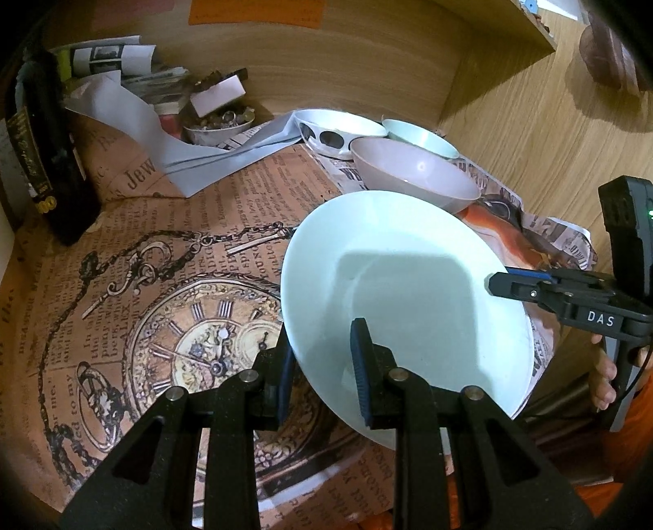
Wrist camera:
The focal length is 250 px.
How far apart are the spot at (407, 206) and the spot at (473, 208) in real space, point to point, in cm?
Roughly 19.6 cm.
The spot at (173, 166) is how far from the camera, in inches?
It's 9.5 in away.
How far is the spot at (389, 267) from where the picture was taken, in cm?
The camera is 16.9 cm from the spot at (389, 267).
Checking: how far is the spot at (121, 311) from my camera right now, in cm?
13.0 cm, roughly.
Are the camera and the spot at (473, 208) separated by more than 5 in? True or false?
True
